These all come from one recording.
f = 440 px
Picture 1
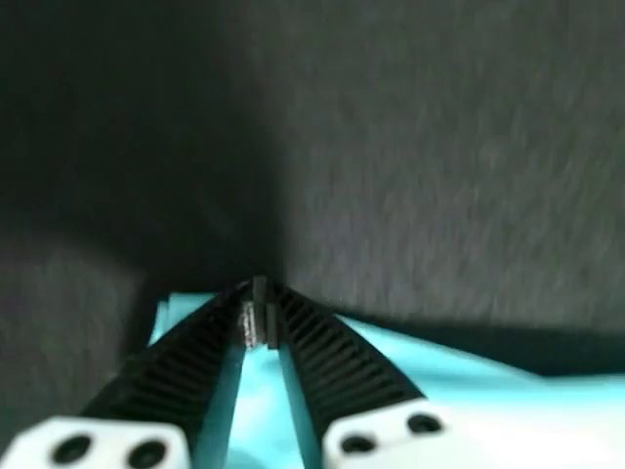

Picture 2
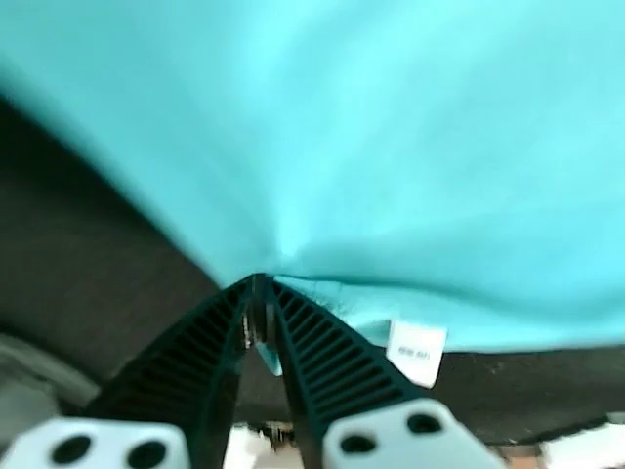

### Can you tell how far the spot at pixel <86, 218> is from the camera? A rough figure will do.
Around 134 mm.

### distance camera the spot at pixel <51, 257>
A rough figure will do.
Around 144 mm.

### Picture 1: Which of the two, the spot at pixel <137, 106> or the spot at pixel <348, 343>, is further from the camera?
The spot at pixel <137, 106>.

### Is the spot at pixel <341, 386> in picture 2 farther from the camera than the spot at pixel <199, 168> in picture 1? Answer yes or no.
No.

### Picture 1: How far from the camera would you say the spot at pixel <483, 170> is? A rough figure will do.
Around 133 mm.

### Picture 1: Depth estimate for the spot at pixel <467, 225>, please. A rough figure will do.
Around 137 mm.

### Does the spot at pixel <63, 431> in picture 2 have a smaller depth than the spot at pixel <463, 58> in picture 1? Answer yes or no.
Yes.

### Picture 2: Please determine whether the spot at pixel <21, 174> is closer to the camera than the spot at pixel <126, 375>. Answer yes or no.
No.

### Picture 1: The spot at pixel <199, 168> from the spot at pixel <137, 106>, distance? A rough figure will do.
Around 24 mm.

